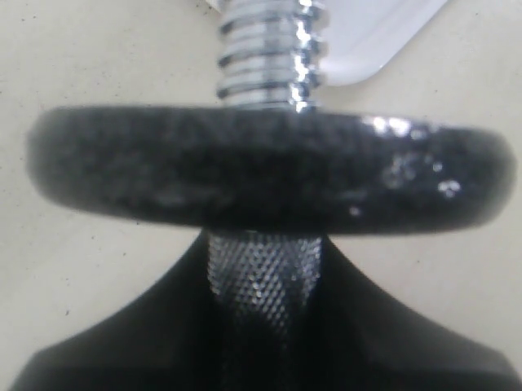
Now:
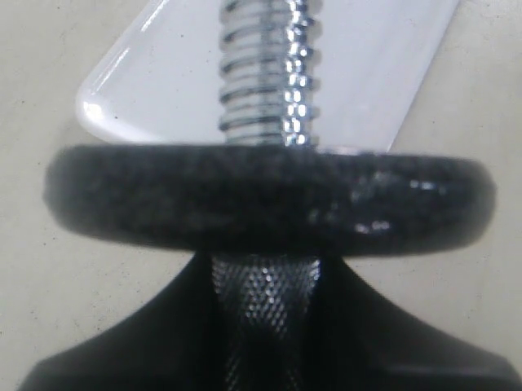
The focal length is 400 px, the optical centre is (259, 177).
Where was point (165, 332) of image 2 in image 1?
on the gripper
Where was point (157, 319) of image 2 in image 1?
on the gripper
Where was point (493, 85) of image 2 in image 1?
out of view
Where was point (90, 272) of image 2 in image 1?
[63, 75]
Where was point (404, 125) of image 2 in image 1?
[437, 16]
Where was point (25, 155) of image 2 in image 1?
out of view
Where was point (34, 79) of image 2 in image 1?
out of view
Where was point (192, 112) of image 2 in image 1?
out of view
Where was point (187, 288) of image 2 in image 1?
on the gripper
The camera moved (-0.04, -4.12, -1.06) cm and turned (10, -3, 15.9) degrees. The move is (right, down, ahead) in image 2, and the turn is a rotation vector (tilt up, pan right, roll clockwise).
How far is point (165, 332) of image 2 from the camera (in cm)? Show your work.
Same point in image 1: it moves with the camera, so can't triangulate
Depth ~ 6.8 cm
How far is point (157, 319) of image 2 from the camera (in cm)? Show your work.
Same point in image 1: it moves with the camera, so can't triangulate
Depth ~ 7.4 cm
